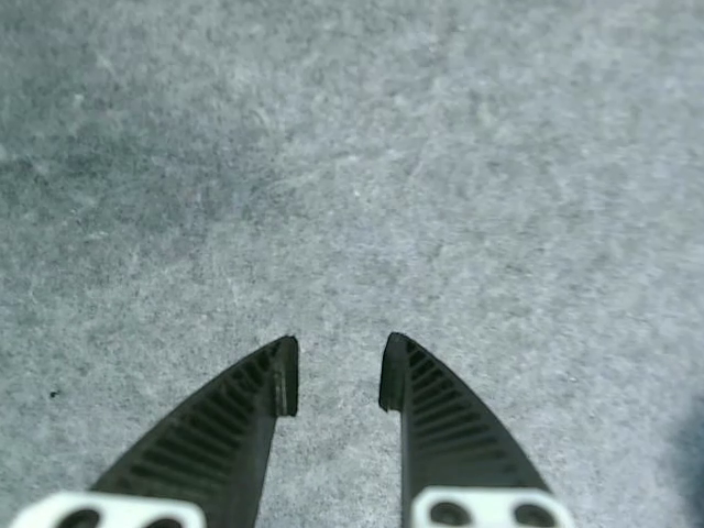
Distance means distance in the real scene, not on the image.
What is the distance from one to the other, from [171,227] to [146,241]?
11 millimetres

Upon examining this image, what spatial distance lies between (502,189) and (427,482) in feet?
0.42

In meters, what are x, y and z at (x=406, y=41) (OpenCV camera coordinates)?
(0.017, -0.080, 0.179)

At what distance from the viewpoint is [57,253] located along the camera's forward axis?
0.20 metres

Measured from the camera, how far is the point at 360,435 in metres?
0.20

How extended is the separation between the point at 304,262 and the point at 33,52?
5.09 inches

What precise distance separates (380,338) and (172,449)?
0.12 meters

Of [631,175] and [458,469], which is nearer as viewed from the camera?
[458,469]

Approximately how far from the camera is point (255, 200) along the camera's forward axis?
19.0 centimetres

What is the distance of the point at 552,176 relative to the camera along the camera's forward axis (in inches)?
7.24

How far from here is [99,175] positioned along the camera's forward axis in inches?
7.56

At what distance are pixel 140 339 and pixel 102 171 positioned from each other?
2.66 inches

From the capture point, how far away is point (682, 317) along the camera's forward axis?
19.0cm

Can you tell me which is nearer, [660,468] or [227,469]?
[227,469]

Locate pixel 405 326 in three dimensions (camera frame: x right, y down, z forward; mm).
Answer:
(18, 24, 196)

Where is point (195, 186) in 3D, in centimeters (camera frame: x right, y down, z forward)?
(-6.3, -3.0, 19.0)

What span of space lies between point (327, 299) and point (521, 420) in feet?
0.30

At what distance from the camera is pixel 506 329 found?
0.636 feet

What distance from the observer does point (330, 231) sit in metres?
0.19

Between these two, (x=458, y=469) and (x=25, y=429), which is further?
(x=25, y=429)

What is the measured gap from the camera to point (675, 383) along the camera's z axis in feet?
0.64
